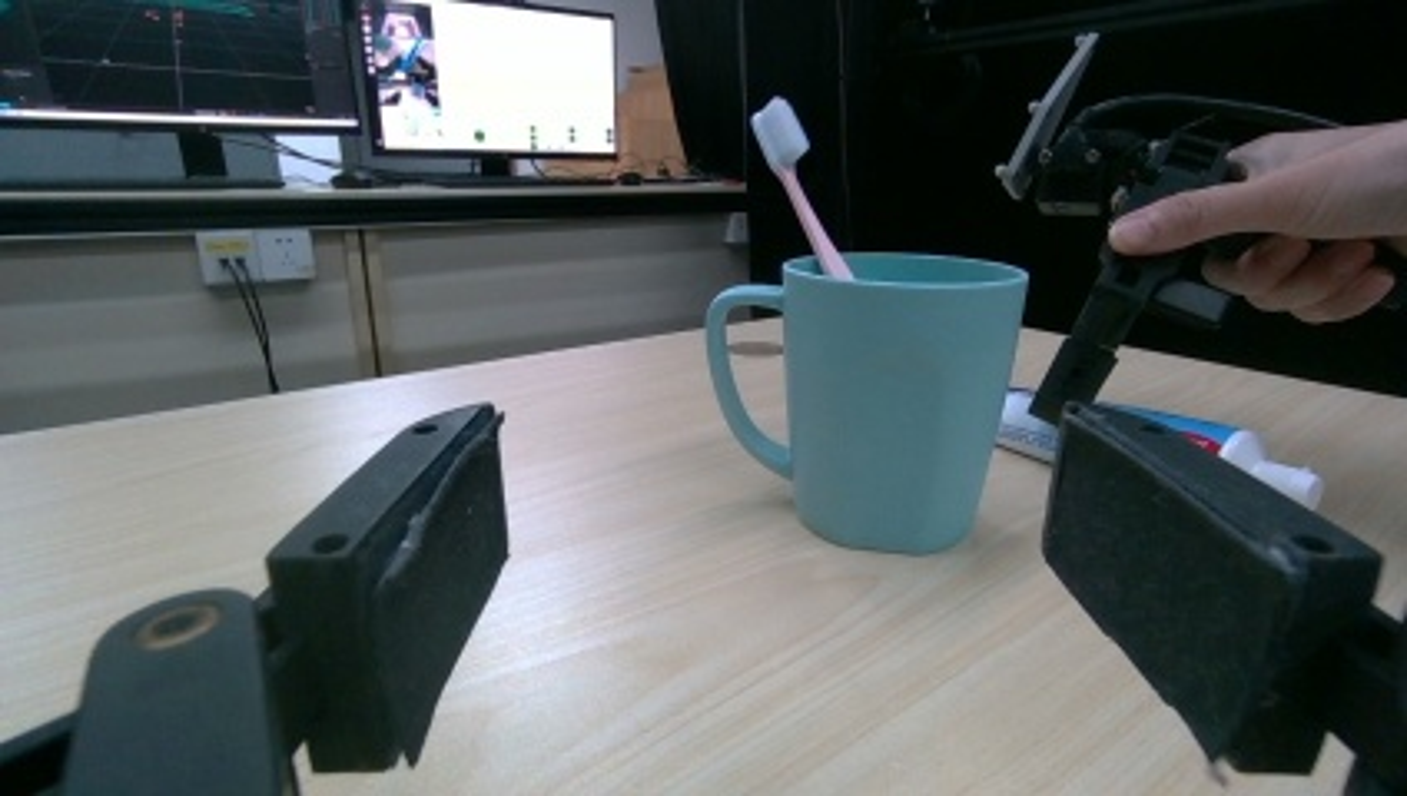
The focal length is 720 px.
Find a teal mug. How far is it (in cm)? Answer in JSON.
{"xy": [900, 336], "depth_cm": 23.2}
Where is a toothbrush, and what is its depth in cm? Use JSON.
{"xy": [778, 131], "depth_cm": 29.2}
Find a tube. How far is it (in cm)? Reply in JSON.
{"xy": [1027, 436], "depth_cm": 34.6}
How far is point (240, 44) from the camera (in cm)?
143.3
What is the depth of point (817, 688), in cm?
19.7
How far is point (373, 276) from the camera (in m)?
1.385
